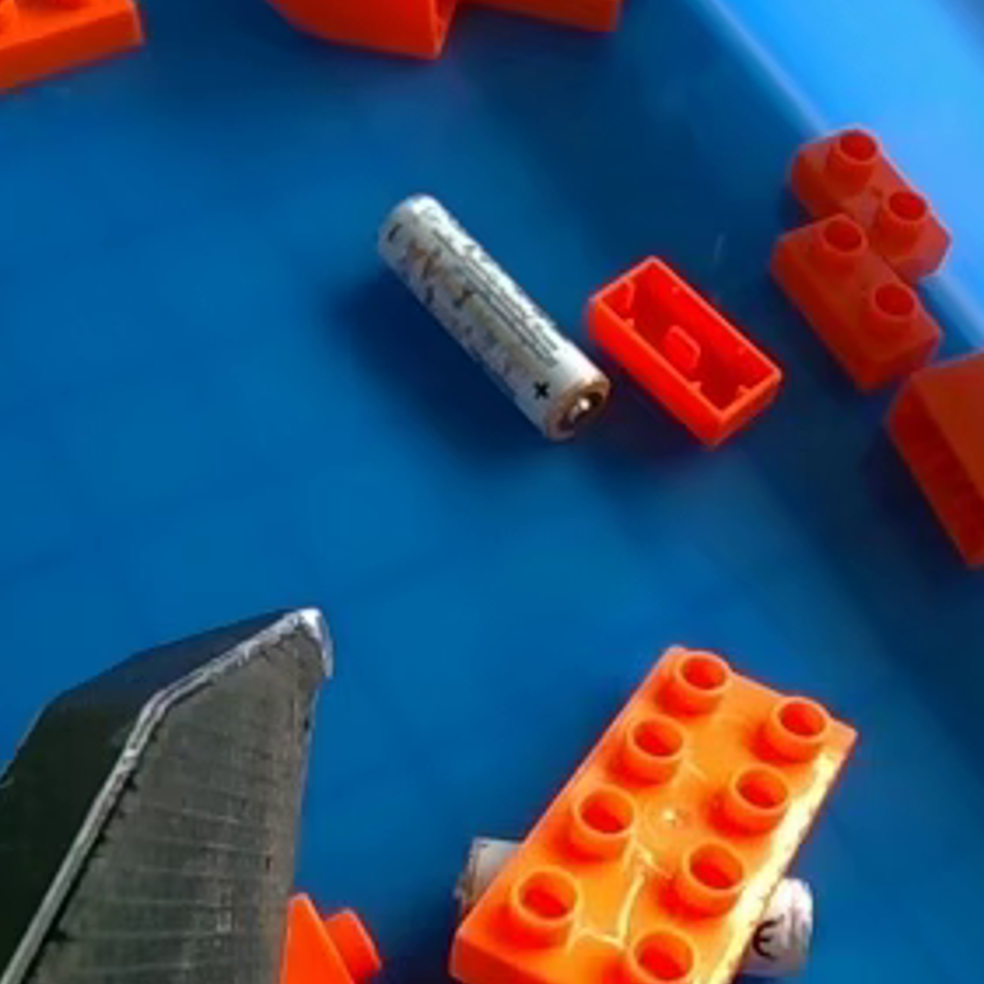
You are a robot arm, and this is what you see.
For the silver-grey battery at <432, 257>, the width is 0.5 inches.
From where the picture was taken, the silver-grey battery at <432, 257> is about 8.3 inches away.
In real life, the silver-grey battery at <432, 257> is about 1.7 inches long.
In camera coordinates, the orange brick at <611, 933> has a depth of 6.2 inches.
